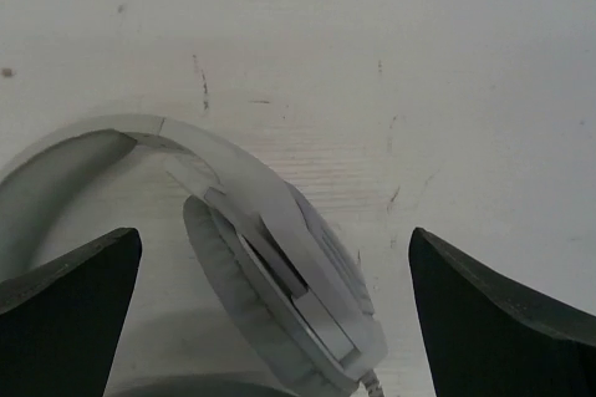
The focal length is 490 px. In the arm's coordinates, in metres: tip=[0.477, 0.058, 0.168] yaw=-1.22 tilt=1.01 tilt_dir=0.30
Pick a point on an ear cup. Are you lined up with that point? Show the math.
Ear cup: pixel (270, 268)
Going straight down, the gripper lands at: (268, 241)
Error right in the picture ≈ 0.000 m
Error up in the picture ≈ -0.011 m
Picture right, in the arm's axes = (cos(yaw), sin(yaw)) = (cos(-1.22), sin(-1.22)) = (0.344, -0.939)
Picture up, in the arm's axes = (-sin(yaw), cos(yaw)) = (0.939, 0.344)
Move = error right × picture right + error up × picture up = 0.000 × (0.344, -0.939) + (-0.011) × (0.939, 0.344) = (-0.010, -0.004) m
New position = tip + move = (0.477, 0.058) + (-0.010, -0.004) = (0.467, 0.054) m
Distance to move = √((-0.010)² + (-0.004)²) = 0.011 m
Lined up (within 0.02 m)? 0.011 < 0.02, so yes
